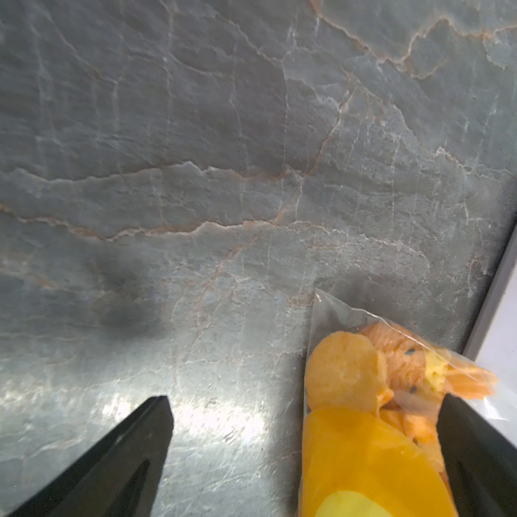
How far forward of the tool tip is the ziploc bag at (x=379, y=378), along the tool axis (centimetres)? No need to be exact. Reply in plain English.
Moving straight along its axis, the tool tip reaches the level of the ziploc bag at (x=379, y=378) after 4 cm.
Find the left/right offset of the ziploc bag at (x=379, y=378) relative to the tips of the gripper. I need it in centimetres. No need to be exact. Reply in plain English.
Measured sideways from the fingers, the position of the ziploc bag at (x=379, y=378) is 4 cm to the right.
